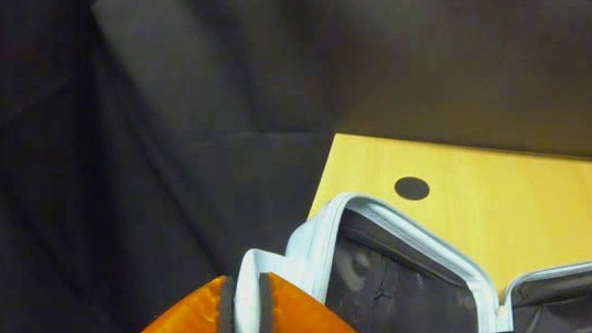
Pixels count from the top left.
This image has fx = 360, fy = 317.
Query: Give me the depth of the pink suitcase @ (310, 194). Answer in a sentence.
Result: I'd need a view that shows the pink suitcase, and this one doesn't.
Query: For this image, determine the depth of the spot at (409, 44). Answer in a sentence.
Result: The spot at (409, 44) is at a depth of 47.3 centimetres.
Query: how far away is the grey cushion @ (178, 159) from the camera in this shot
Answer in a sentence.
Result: I can't spot any grey cushion.
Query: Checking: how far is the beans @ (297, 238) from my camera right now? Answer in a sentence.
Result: The camera can't see the beans from here.
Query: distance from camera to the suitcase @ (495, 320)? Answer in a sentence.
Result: The suitcase @ (495, 320) sits 27.1 centimetres from the camera.
